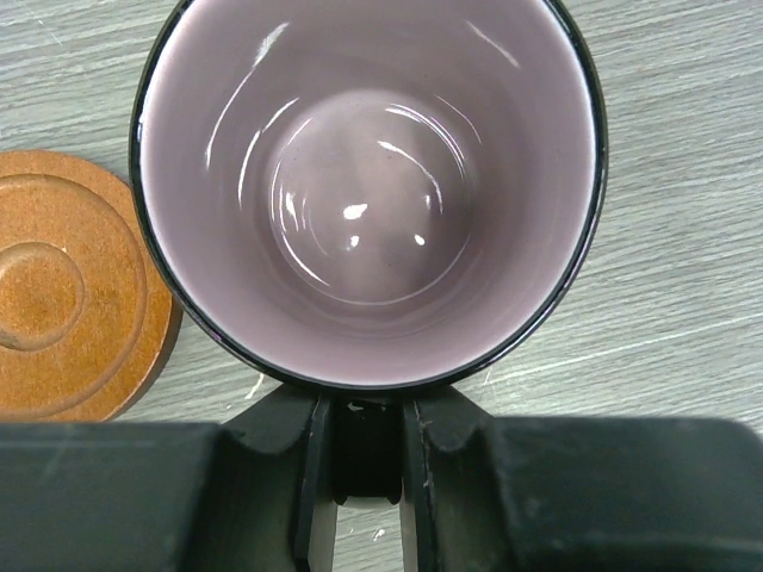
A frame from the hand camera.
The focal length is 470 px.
Operator: Camera distance of the coaster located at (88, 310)?
Robot: 6.7 in.
Operator: How much does the wrist need to advance for the fingertips to be even with the cup?
Robot: 1.5 in or so.
Operator: hand lined up w/ the cup to within 0.6 in?
Robot: no
Operator: Looking at the image, is the coaster situated on the gripper's left or right?
Robot: Left, that's it.
